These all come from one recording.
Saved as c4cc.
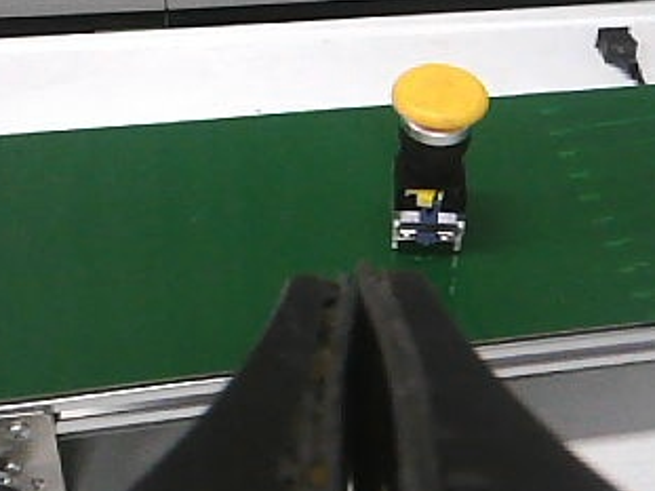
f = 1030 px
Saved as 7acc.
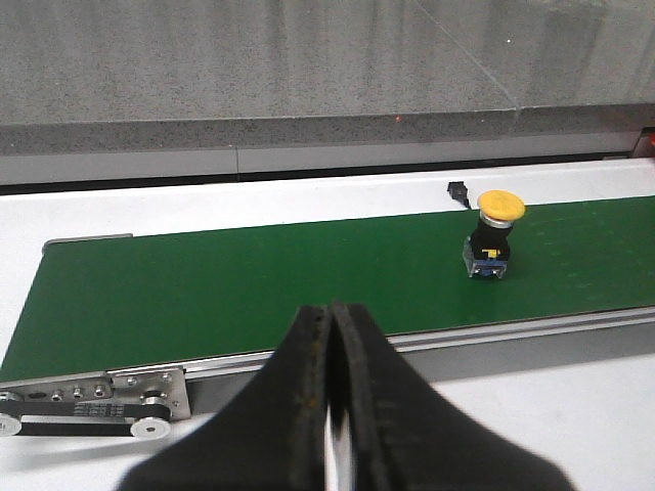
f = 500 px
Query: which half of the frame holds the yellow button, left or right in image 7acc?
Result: right
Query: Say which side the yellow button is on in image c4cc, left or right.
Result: right
